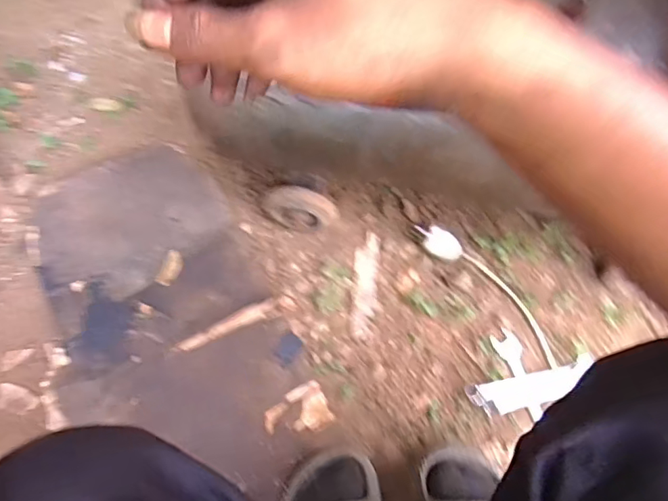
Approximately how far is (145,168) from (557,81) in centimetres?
62.2

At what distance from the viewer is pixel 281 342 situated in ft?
2.129

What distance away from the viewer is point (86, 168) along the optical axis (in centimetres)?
68.6

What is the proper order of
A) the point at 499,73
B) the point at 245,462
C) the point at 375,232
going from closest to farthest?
the point at 499,73 < the point at 245,462 < the point at 375,232

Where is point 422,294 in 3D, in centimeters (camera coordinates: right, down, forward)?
(11.4, 5.8, 67.9)

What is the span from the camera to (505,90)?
181mm

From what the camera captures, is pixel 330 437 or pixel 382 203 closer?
pixel 330 437

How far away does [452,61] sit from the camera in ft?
0.584

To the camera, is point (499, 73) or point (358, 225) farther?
point (358, 225)

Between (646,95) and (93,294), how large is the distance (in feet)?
2.068

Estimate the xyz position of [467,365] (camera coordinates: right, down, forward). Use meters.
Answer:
(0.167, 0.145, 0.664)

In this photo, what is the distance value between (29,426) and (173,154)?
0.396 metres

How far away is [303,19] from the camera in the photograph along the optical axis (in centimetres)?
17.5

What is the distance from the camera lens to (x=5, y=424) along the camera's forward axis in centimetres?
61.1

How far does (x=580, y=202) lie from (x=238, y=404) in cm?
51.5

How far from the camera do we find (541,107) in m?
0.183

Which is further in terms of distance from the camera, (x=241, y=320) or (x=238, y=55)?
(x=241, y=320)

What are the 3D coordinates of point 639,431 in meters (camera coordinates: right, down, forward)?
(0.140, 0.083, 0.248)

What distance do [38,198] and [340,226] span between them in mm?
403

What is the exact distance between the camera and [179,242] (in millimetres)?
672

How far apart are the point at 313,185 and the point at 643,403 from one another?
45.4 centimetres

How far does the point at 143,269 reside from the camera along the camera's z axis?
0.658m

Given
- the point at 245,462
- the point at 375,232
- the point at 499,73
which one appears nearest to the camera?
the point at 499,73
